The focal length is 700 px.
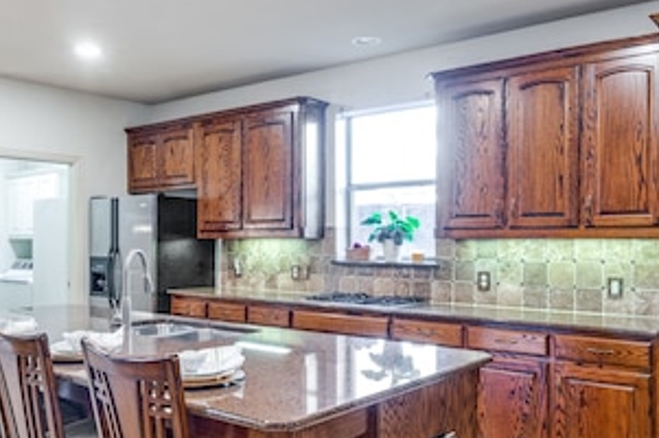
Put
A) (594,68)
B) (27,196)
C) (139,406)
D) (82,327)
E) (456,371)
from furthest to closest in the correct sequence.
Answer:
(27,196) > (594,68) > (82,327) > (456,371) > (139,406)

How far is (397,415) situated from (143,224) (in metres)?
3.96

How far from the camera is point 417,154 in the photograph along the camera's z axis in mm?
5086

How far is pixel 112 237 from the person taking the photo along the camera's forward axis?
5.78 m

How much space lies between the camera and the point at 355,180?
5.37m

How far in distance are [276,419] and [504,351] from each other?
7.83 feet

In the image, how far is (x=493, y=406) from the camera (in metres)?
3.91

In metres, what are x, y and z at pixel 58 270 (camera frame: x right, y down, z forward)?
(-2.46, 0.47, 6.11)

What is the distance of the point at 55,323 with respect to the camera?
3508 millimetres

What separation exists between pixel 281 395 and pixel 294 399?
0.23ft

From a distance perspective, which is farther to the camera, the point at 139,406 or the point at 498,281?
the point at 498,281

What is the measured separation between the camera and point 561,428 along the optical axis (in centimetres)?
368

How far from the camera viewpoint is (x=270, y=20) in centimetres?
429

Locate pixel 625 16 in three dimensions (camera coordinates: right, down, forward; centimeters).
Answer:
(165, -113, 421)

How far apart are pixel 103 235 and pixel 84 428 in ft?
11.3

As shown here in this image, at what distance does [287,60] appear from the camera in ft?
17.2

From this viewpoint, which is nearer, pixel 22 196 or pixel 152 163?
pixel 152 163

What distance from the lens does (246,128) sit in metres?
5.50

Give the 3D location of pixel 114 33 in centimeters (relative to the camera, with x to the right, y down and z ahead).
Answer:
(-138, -118, 442)

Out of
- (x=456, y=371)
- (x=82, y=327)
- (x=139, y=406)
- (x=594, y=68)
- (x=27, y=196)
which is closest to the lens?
(x=139, y=406)

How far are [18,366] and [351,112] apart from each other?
362cm

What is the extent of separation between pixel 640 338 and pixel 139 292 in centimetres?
373
